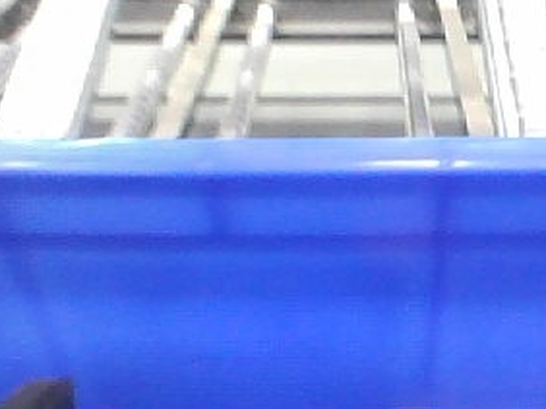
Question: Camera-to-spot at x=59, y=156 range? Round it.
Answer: 28 cm

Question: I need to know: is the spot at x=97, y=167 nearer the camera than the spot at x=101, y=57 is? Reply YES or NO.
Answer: YES

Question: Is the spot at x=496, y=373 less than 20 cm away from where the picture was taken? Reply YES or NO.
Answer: NO

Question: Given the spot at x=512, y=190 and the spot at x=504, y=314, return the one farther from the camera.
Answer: the spot at x=504, y=314

